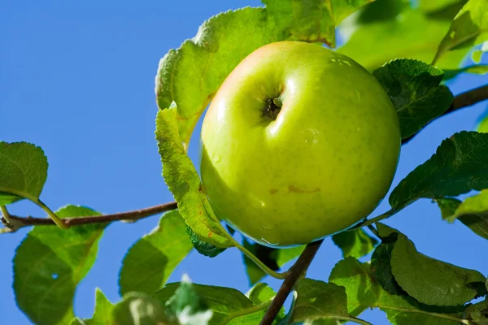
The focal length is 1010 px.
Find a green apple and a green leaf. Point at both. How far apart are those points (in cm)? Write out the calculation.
Green apple: at (298, 144), depth ≈ 35.0 cm
Green leaf: at (187, 183), depth ≈ 36.8 cm
Difference in the image plane ≈ 4.2 cm
Depth difference = 36.8 - 35.0 = 1.8 cm
Straight-line distance = √(difference in the image plane² + depth difference²) = √(4.2² + 1.8²) = 4.6 cm
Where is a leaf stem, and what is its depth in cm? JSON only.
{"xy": [51, 214], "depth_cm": 44.9}
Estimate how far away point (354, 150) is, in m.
0.354
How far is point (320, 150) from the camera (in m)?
0.350
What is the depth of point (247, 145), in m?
0.356
